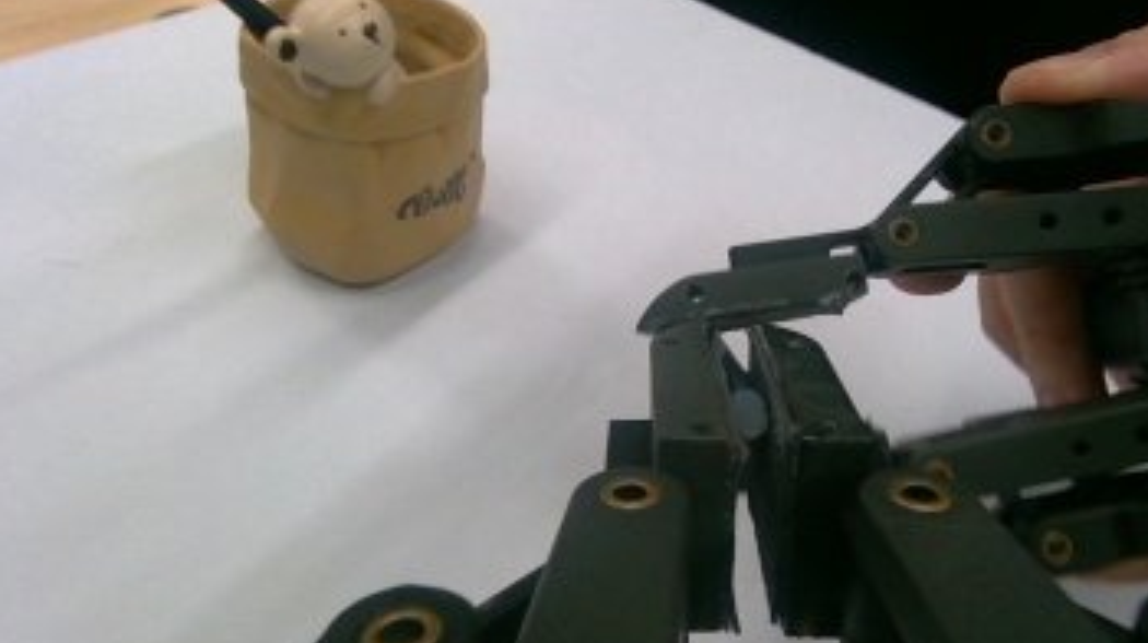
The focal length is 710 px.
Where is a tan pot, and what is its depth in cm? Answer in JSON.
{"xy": [365, 172], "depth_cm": 22.7}
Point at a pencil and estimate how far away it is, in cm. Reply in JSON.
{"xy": [257, 14], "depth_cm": 21.0}
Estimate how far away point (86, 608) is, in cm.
17.6
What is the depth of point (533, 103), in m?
0.368
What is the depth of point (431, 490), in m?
0.216
